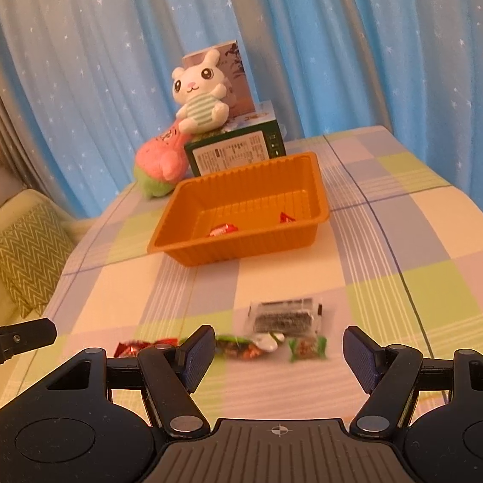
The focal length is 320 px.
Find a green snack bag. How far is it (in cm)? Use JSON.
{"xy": [312, 346], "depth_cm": 32.0}
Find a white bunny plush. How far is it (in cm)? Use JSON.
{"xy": [198, 87], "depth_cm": 58.7}
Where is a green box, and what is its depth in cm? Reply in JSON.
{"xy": [252, 137], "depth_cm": 61.8}
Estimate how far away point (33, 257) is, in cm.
104.5
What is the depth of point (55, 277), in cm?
112.9
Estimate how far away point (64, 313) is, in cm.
48.2
